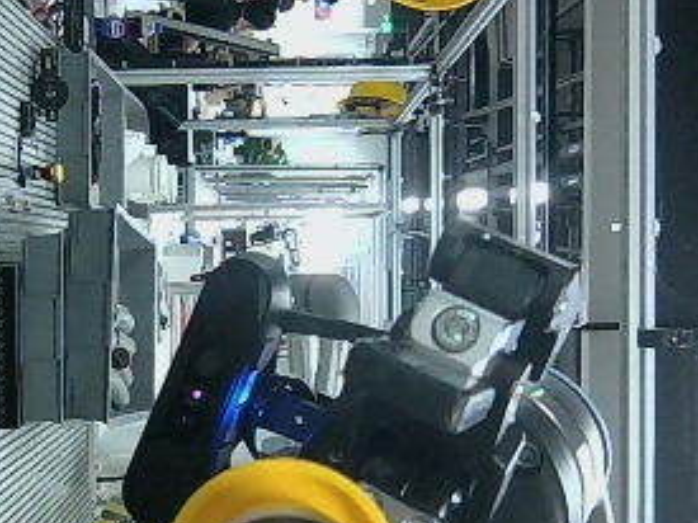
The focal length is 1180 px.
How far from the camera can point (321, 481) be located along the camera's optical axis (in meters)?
0.198

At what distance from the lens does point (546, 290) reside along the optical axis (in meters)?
0.261

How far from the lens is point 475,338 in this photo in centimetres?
24.9

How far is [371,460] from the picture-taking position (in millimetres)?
272

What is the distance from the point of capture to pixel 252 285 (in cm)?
34.1

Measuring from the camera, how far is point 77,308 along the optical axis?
7.439 feet

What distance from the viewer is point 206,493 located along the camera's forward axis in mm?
196

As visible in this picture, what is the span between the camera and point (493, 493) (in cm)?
29.5

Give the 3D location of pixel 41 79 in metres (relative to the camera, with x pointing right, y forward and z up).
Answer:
(-0.660, 2.490, 0.393)

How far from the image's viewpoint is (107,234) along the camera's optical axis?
7.495ft

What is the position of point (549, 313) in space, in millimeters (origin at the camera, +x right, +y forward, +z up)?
(45, 278, -12)

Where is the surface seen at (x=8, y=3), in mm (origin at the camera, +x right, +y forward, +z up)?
(-652, 2220, 497)
